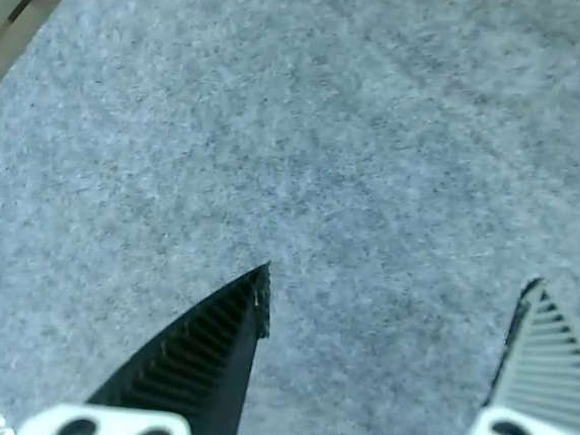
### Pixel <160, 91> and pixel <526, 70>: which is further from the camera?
pixel <160, 91>

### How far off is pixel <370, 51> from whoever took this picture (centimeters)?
15.6

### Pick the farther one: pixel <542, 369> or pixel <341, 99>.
pixel <341, 99>

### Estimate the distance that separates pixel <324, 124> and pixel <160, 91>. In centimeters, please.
6.6

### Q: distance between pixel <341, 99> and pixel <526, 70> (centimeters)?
5.8

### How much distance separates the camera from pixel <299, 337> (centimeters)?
15.4

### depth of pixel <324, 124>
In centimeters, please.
15.8

